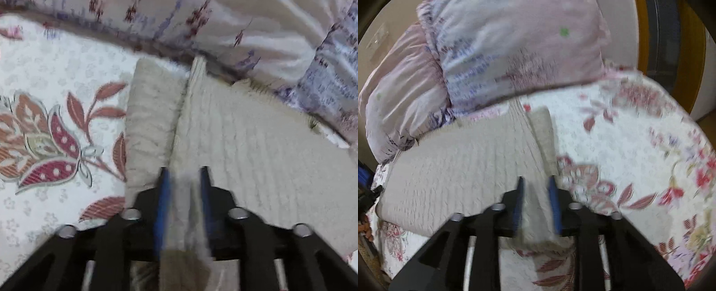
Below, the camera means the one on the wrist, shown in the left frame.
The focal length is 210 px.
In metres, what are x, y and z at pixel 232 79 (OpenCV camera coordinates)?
(0.072, -0.087, 0.269)

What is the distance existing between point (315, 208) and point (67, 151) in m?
0.252

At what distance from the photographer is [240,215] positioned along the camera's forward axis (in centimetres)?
8.0

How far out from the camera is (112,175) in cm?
13.8

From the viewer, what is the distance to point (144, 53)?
0.714 ft

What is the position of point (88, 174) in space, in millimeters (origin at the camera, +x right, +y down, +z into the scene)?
(-59, 20, 130)

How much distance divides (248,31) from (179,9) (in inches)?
3.35

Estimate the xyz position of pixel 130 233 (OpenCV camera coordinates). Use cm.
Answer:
(-1.8, 3.4, 7.6)

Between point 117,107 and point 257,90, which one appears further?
point 257,90

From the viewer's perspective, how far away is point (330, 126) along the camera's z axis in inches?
17.75

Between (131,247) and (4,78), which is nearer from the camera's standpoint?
(131,247)

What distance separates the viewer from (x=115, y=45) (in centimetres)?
20.4

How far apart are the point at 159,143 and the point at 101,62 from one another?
0.104 metres

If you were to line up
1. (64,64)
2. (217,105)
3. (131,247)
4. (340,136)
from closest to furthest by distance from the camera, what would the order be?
(131,247)
(64,64)
(217,105)
(340,136)

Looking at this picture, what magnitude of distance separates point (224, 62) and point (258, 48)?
0.160ft

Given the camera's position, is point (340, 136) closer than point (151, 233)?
No

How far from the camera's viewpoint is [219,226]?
80 mm

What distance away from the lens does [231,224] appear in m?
0.079

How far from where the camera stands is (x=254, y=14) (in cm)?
18.9

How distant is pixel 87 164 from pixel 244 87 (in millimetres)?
217

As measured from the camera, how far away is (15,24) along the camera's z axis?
0.147 meters

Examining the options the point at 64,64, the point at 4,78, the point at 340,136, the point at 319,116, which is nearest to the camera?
the point at 4,78

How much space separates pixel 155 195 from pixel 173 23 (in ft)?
0.570
